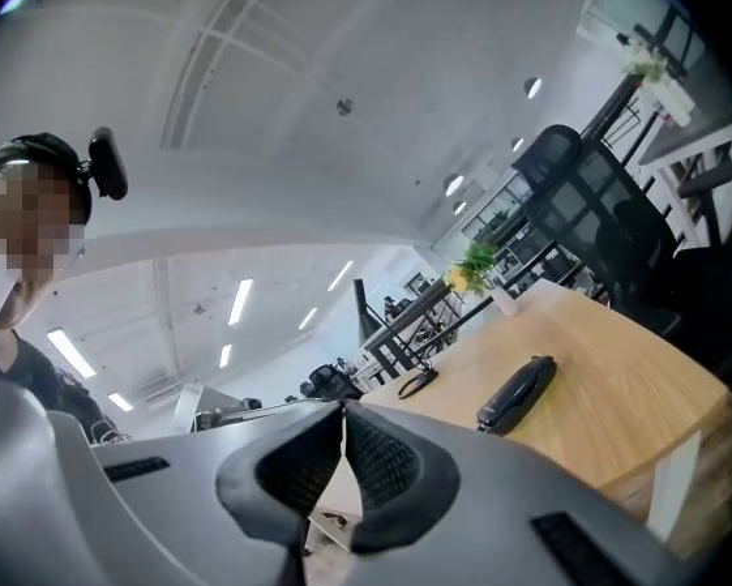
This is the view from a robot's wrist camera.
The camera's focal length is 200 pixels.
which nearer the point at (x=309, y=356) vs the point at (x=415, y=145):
the point at (x=415, y=145)
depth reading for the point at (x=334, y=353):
5.7 meters
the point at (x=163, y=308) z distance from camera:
2.3 meters
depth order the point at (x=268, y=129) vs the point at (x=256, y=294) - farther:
the point at (x=256, y=294)
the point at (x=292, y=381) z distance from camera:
5.0 meters
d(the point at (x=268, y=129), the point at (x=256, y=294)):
3.2 meters
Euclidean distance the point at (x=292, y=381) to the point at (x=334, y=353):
1.5 meters
